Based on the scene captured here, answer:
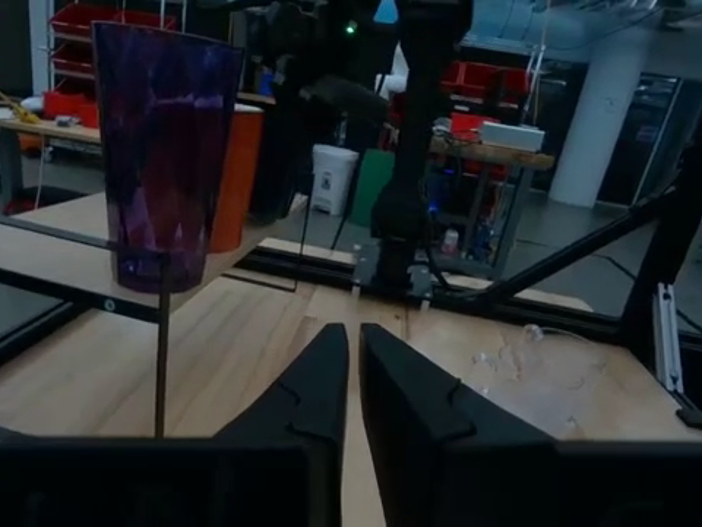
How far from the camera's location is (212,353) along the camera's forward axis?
52.2cm

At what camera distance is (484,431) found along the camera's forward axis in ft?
0.20

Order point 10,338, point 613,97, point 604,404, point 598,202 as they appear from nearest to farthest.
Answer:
point 10,338 → point 604,404 → point 613,97 → point 598,202

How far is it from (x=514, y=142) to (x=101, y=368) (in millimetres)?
2511

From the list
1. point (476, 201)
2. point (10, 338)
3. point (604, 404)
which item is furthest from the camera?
point (476, 201)

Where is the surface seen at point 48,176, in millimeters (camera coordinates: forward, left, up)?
(3508, 2353, 680)

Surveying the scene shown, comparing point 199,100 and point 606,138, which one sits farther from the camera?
point 606,138

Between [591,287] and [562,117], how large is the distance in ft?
7.69

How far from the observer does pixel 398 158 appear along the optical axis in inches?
26.36

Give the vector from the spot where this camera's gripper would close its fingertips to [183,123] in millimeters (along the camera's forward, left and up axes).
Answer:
(157, 99, 101)

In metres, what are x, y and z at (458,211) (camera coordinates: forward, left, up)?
(3.532, -0.778, 0.379)

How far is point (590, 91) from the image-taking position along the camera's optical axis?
4870mm

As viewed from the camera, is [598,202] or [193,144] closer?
[193,144]

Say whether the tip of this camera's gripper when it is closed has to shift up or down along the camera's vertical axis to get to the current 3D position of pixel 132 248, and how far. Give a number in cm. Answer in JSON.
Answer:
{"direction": "up", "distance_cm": 3.0}

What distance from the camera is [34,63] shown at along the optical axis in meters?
3.84

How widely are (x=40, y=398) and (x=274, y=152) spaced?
1.019ft

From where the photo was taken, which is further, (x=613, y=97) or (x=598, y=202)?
(x=598, y=202)

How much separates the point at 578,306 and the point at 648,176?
516.0 cm

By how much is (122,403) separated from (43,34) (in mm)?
4638

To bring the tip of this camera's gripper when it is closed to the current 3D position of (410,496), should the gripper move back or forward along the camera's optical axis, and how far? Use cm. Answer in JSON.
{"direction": "back", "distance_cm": 3.9}

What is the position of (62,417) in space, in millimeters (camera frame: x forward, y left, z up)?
(383, 246, -132)

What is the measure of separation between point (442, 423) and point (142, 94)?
0.26 m

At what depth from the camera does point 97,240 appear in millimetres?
284

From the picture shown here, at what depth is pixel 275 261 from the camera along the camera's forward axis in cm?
78.8

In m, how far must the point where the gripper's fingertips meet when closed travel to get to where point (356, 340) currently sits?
0.51

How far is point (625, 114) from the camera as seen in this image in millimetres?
4875

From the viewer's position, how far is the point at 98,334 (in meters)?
0.51
